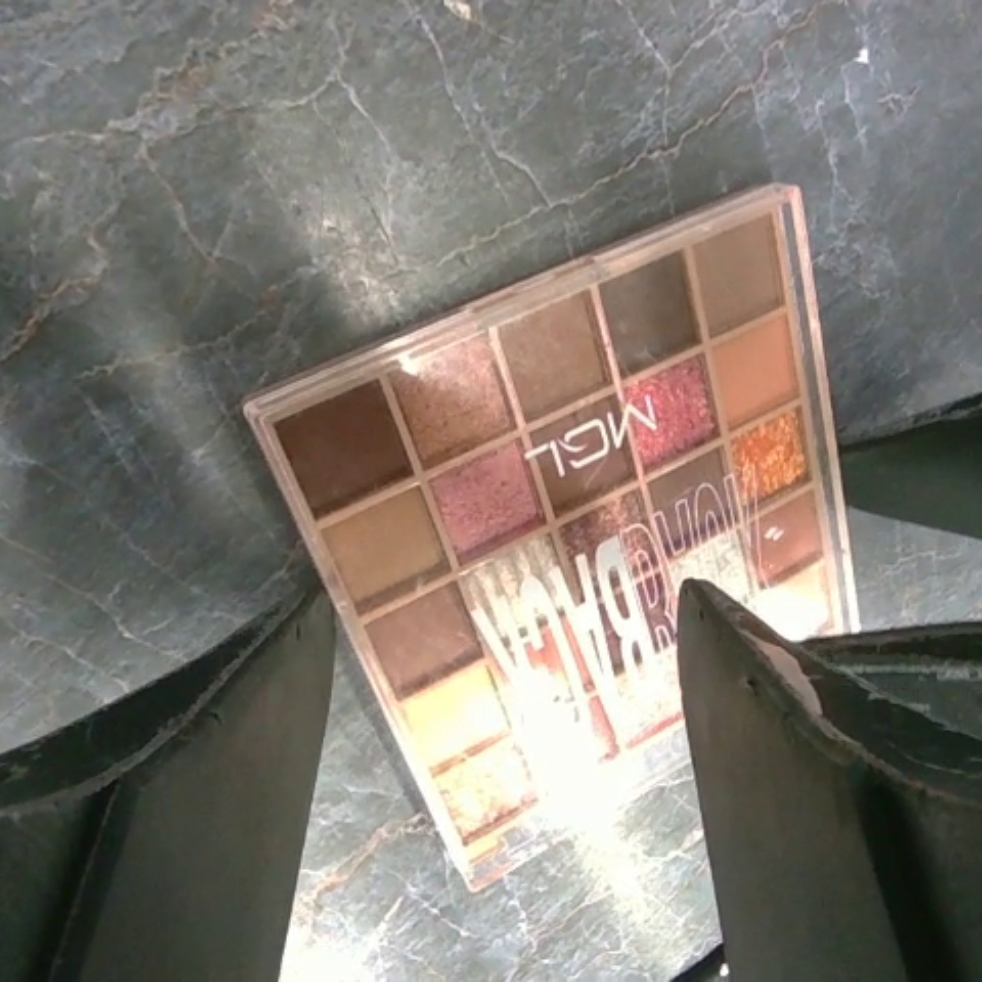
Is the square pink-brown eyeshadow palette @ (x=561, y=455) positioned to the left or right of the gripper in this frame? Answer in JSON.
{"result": "right"}

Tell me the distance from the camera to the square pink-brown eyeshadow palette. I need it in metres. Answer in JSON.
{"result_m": 0.158}

